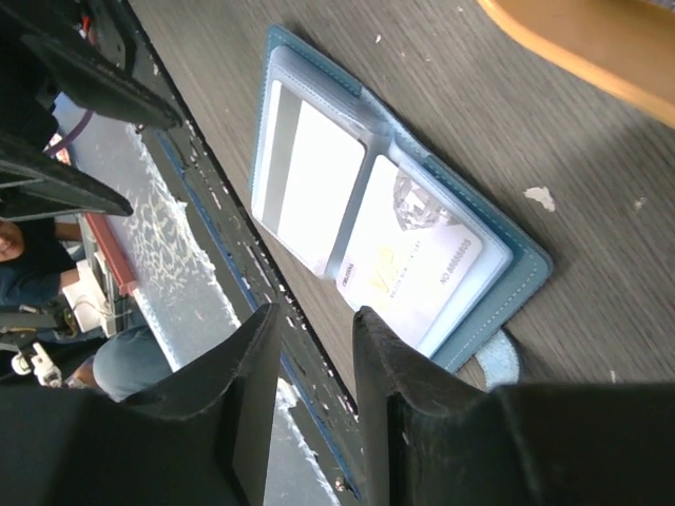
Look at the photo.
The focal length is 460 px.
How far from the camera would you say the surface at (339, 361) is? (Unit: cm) It's about 29.1 centimetres away.
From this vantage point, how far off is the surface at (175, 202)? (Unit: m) Approximately 0.415 metres.
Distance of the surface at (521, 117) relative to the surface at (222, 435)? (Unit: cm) Just about 12.3 centimetres.
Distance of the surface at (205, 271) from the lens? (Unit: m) I'd say 0.423 metres.
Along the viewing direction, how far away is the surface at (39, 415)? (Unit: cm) It's roughly 3.2 centimetres from the lens.
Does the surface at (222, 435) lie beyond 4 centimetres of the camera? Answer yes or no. Yes.
